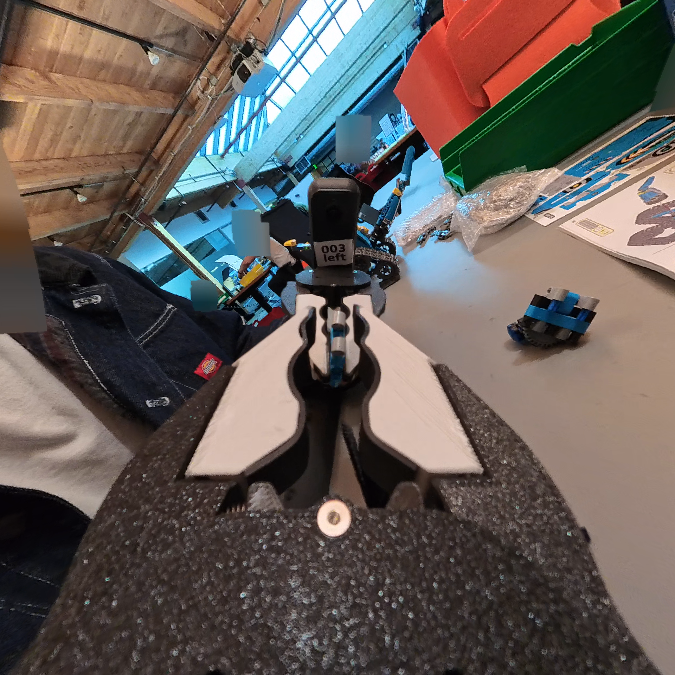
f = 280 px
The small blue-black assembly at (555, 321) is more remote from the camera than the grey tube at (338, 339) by 4cm.
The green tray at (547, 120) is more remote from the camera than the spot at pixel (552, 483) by 33cm.
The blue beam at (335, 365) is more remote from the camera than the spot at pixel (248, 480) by 10cm.
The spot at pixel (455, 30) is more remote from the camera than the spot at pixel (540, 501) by 44cm.
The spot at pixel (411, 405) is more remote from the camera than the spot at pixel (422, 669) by 4cm.
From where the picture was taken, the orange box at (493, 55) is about 51cm away.
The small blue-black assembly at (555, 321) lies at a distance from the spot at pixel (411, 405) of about 18cm.
